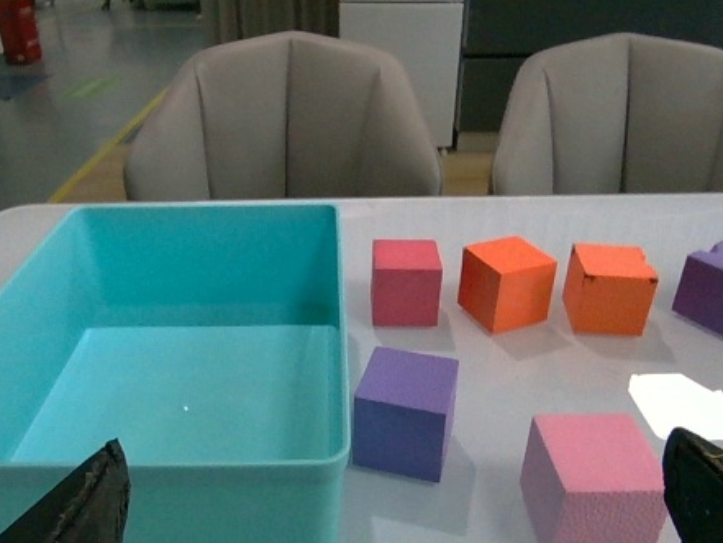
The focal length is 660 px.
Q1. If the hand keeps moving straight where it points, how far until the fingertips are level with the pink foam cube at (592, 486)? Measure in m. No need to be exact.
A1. around 0.17 m

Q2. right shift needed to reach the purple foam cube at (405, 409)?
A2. yes

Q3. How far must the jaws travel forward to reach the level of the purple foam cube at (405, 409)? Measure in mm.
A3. around 232 mm

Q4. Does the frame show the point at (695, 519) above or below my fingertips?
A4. below

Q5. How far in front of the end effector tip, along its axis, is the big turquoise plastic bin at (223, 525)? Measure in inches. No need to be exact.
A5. around 6 in

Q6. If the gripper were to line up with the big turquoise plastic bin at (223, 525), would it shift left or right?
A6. left

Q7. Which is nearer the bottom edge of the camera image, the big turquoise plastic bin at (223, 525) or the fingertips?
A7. the big turquoise plastic bin at (223, 525)

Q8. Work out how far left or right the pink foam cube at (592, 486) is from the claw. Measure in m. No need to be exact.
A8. right: 0.14 m

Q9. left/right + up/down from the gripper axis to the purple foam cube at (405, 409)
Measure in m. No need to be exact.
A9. right: 0.04 m and down: 0.19 m

